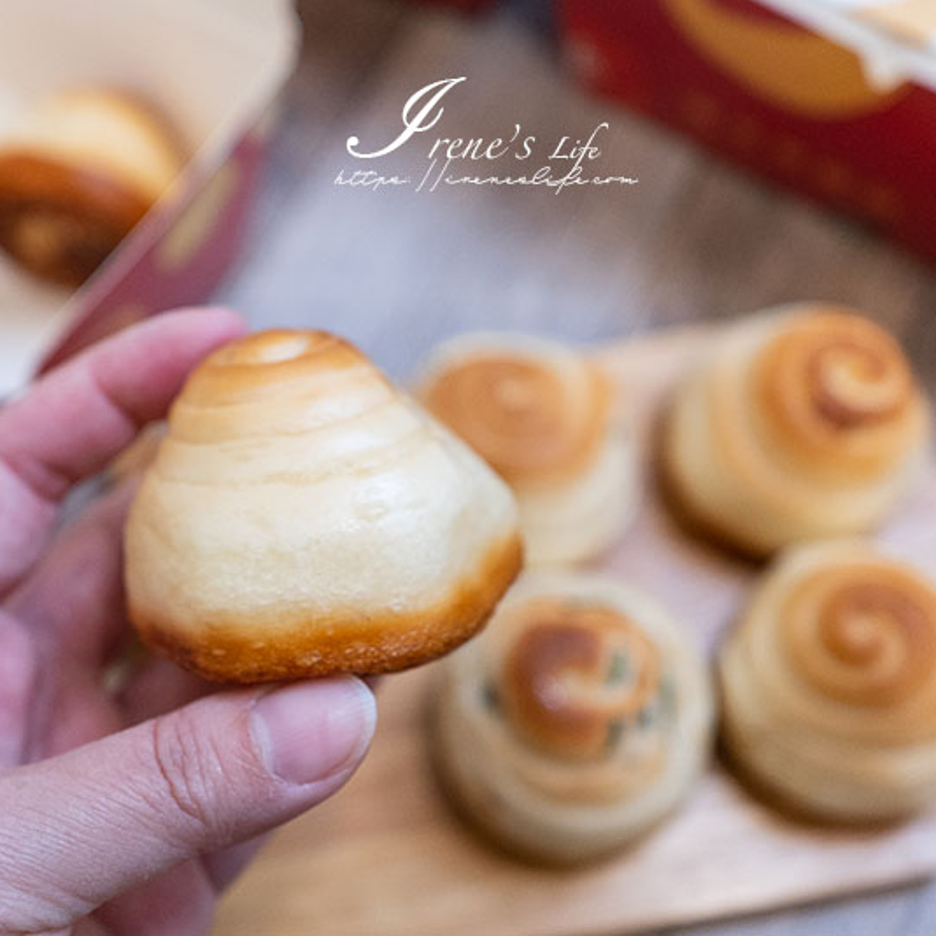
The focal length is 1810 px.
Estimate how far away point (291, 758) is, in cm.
23.5
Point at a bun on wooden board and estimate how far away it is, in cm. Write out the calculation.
Pixel: (570, 717)
Edge pixels: (493, 840), (651, 598)
Size in pixels = √((651 − 493)² + (840 − 598)²) = 289 px
Actual size ≈ 5.2 cm
Depth = focal length × actual size / size in pixels = 1810 × 5.2 / 289 = 32.6 cm
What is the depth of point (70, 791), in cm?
23.5
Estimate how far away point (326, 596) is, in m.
0.235
